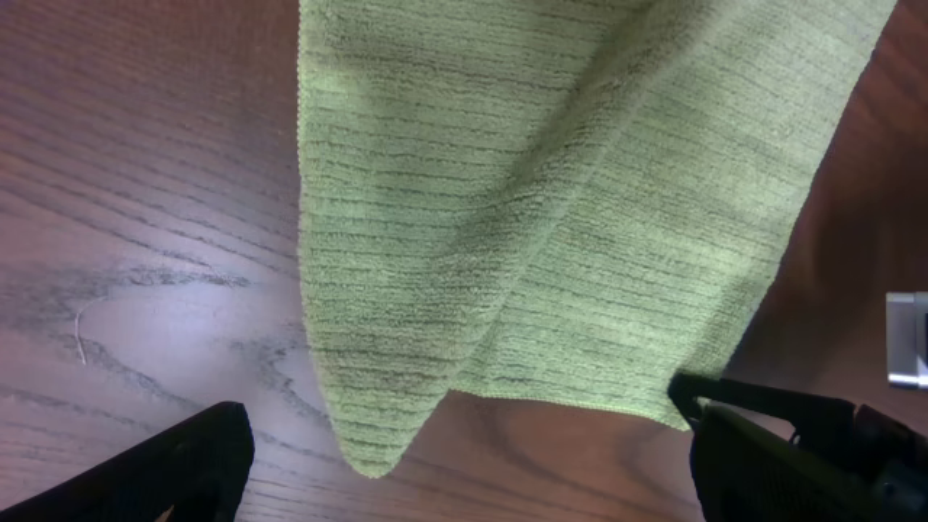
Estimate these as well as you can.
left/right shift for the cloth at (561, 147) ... Right by 4.3 cm.
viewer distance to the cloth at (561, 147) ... 21.3 cm.
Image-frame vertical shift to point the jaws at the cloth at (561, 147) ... Up.
